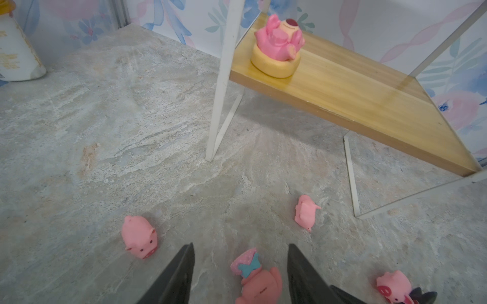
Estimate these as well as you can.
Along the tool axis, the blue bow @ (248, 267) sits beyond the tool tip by 5.7 cm.
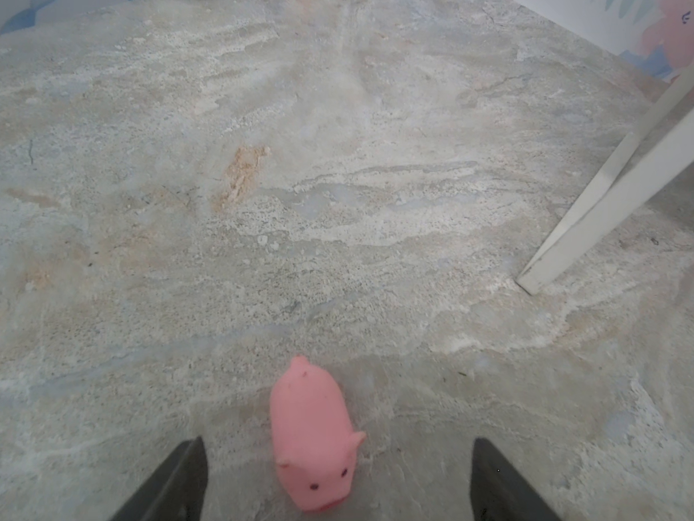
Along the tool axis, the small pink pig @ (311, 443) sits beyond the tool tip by 2.7 cm.
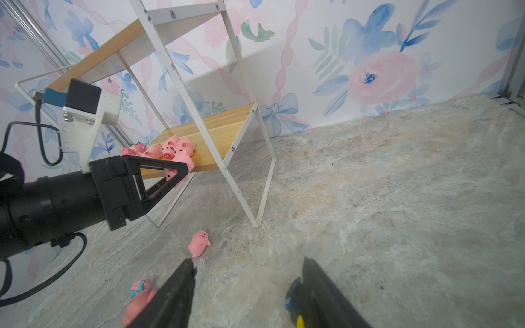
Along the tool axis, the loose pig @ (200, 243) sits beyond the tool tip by 19.3 cm.
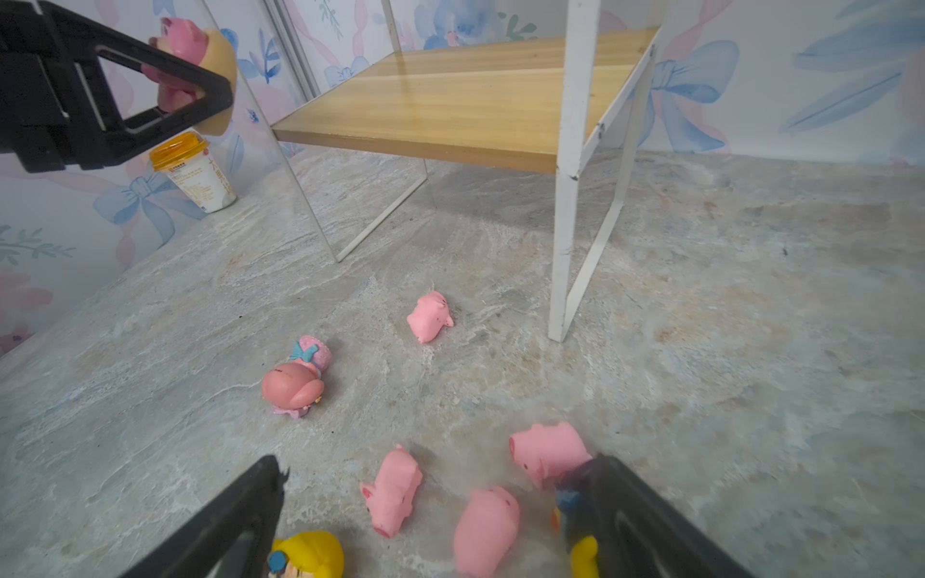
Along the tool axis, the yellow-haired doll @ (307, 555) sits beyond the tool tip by 3.9 cm.
